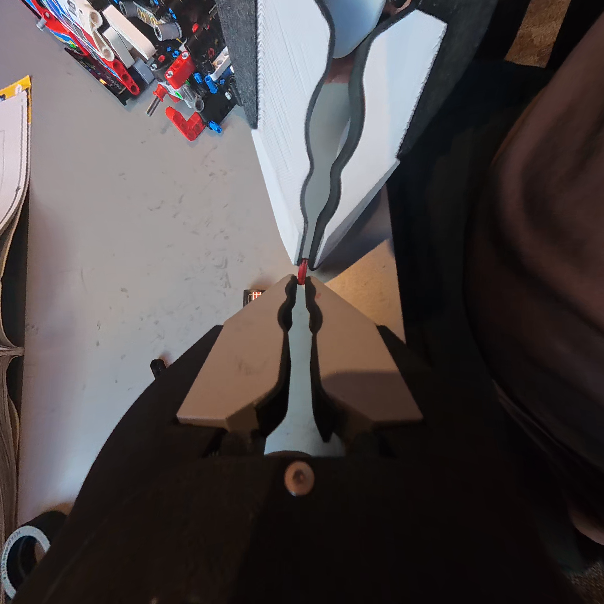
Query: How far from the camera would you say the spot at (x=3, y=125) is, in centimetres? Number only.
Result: 24.2
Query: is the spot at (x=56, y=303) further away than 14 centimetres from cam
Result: yes
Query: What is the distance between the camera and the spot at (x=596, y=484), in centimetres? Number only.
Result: 18.1
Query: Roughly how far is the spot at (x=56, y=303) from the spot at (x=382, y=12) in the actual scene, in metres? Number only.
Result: 0.270
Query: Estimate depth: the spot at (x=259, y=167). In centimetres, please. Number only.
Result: 17.9
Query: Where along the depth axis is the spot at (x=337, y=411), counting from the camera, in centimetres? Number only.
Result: 6.8
